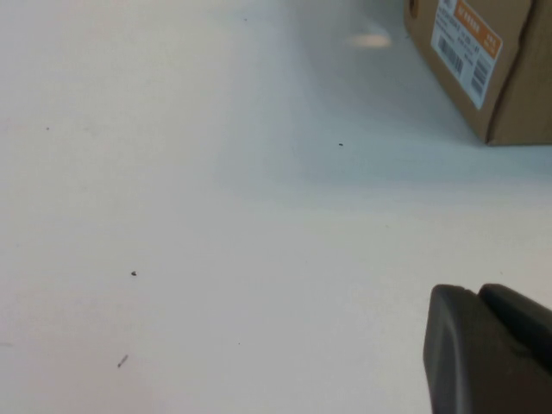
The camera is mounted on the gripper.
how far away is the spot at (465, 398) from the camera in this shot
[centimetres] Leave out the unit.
7.2

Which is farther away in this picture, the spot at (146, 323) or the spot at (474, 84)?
spot at (474, 84)

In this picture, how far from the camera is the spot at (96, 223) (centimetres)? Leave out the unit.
30.3

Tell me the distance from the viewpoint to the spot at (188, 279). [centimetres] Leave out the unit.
27.5

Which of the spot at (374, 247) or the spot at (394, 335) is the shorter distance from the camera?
spot at (394, 335)

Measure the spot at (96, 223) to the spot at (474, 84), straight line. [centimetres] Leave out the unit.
27.4

